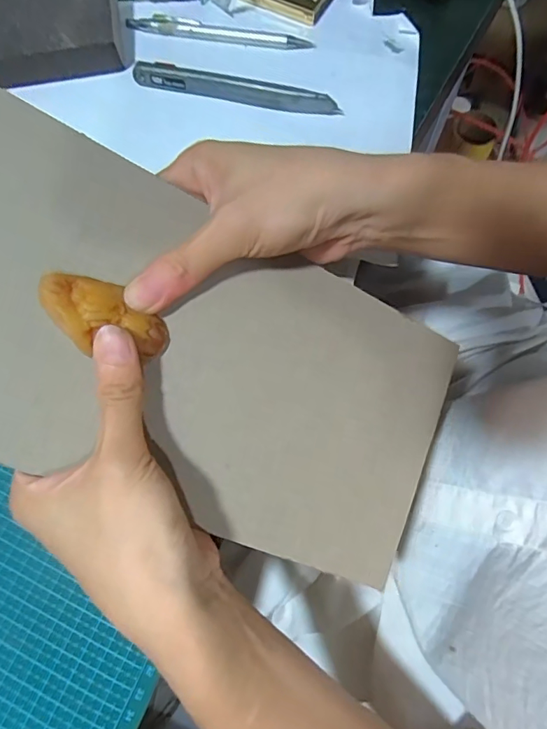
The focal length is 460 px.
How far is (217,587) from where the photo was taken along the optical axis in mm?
198

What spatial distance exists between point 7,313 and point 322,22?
1.037 feet

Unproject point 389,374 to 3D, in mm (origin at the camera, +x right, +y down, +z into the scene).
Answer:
(64, 6, 254)

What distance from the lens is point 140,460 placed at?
188 mm

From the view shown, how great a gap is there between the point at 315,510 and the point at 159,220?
0.533 ft

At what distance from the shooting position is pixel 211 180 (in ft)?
0.71

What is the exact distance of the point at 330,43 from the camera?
1.106 ft

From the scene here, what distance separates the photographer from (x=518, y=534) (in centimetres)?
26.8

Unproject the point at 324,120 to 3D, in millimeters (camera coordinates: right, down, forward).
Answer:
(35, -171, 323)

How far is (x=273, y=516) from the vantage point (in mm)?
229

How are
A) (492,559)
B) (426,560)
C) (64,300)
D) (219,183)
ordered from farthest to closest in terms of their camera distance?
1. (426,560)
2. (492,559)
3. (219,183)
4. (64,300)

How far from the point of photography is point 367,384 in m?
0.25

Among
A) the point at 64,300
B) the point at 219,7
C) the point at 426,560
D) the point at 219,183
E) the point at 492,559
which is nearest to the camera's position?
the point at 64,300

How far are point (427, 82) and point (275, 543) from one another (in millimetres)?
333

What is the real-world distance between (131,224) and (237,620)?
0.18 metres

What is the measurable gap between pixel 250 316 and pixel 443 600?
0.721 ft

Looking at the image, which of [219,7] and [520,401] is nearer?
[520,401]

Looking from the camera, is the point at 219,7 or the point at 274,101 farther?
the point at 219,7

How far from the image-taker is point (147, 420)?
216 millimetres

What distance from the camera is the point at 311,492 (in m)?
0.23

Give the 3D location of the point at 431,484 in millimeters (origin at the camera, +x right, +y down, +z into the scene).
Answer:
(110, 83, 321)

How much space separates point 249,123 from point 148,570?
302 mm

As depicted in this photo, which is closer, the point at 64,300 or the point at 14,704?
the point at 64,300
